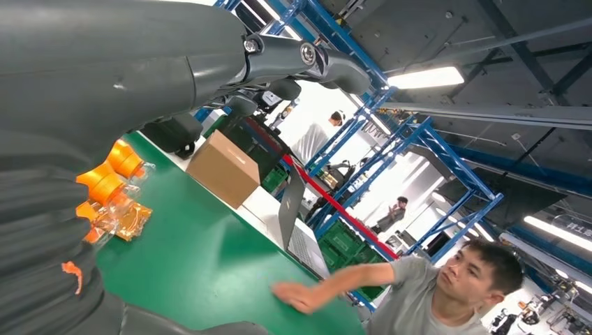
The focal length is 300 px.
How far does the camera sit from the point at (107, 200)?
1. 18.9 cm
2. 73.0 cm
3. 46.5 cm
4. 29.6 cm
3
